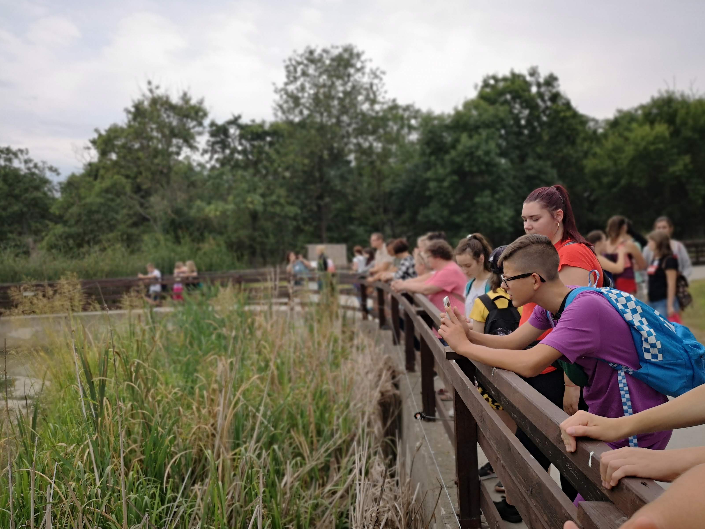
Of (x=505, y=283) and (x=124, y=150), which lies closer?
(x=505, y=283)

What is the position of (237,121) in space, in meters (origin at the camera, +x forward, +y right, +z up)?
(40.07, -7.64, 9.49)

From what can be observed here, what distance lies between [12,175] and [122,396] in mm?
1372

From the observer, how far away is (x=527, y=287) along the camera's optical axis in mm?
2110

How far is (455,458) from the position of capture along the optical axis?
2919 mm

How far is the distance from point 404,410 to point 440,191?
107ft

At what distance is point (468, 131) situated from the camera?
1522 inches

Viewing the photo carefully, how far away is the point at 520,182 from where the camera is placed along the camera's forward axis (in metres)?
39.2

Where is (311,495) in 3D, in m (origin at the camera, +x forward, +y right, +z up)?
(3.42, -0.23, -1.33)

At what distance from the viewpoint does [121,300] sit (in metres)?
4.49

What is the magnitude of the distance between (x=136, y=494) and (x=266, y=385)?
115 cm

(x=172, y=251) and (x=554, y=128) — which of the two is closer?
(x=172, y=251)

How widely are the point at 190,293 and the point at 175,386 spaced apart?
127 inches

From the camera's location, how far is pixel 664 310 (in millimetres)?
6033

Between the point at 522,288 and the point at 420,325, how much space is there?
6.91 feet

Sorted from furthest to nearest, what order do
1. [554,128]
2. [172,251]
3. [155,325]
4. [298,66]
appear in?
1. [554,128]
2. [298,66]
3. [172,251]
4. [155,325]

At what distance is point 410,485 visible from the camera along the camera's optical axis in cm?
356

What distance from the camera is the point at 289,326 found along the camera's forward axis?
6.16m

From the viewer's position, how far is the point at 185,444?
342 centimetres

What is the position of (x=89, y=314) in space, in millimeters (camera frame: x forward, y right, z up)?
(3857, -1685, -323)

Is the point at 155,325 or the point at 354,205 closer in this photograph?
the point at 155,325

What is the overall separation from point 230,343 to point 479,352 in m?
2.76

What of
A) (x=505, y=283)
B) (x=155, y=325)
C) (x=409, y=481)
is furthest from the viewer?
(x=155, y=325)
